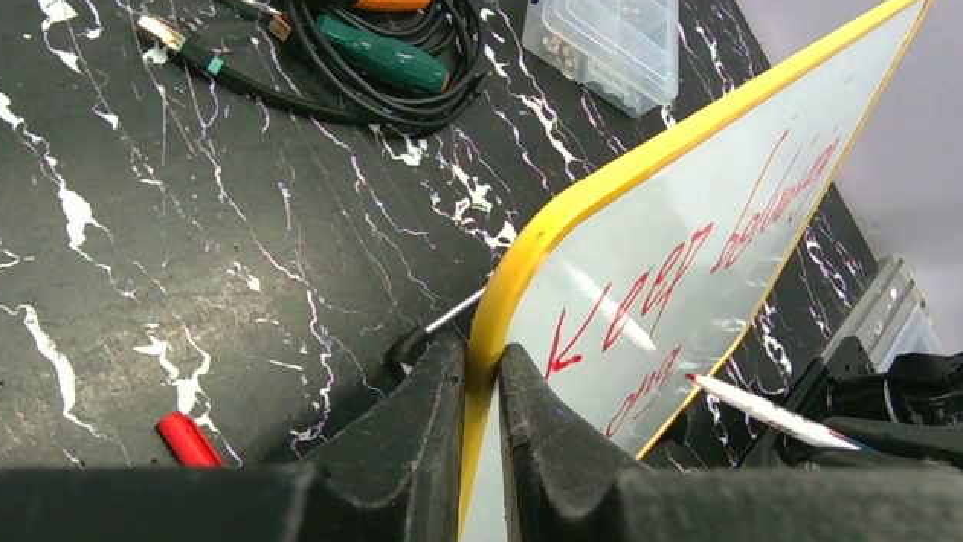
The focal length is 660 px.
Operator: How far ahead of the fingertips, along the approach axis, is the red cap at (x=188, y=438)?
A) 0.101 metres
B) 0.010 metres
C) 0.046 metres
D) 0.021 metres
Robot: C) 0.046 metres
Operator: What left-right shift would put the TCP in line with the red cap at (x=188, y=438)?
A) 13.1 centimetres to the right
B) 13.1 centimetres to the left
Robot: B) 13.1 centimetres to the left
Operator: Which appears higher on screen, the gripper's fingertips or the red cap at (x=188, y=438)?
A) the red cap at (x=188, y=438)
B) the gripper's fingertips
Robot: B) the gripper's fingertips
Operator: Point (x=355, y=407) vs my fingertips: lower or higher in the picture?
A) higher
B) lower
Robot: B) lower
